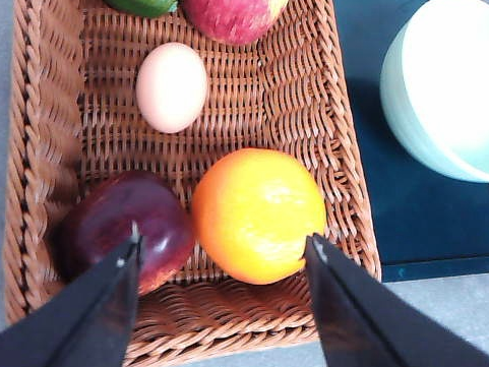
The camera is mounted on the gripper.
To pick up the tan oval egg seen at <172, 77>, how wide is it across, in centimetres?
about 4.2 centimetres

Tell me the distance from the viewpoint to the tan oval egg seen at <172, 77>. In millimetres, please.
about 273 millimetres

